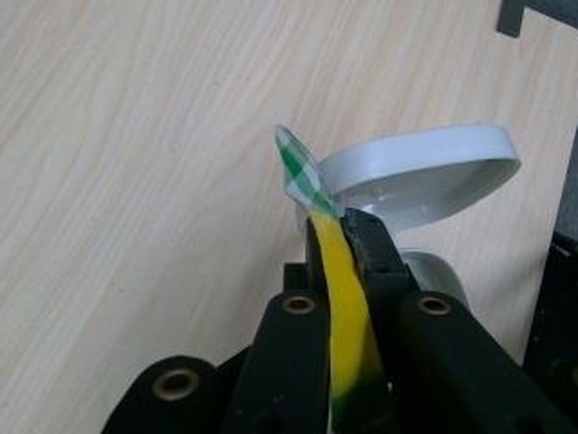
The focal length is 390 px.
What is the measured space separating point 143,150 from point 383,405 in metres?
0.270

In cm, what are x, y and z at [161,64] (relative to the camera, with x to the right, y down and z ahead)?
(-10.0, -12.0, 31.2)

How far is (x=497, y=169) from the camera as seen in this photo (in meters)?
0.132

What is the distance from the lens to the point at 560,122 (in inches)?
12.81

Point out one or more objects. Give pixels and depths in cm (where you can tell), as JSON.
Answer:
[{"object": "container", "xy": [430, 172]}, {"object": "yellow bag", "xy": [349, 308], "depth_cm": 7.8}]

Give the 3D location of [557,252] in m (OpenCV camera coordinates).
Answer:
(0.275, 0.036, 0.387)

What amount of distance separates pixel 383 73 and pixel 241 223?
173mm

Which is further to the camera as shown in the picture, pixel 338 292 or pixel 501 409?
pixel 338 292

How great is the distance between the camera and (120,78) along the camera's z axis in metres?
0.307

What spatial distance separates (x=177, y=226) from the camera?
28.1 cm

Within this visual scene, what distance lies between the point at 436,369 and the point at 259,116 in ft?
0.898

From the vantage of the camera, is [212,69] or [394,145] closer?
[394,145]

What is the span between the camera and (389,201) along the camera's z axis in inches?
6.49

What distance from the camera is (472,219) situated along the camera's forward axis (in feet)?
0.980

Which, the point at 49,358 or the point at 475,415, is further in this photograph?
the point at 49,358

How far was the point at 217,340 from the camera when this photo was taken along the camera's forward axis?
264 mm

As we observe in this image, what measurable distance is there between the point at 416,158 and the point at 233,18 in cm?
27.6

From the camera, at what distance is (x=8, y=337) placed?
0.257 meters
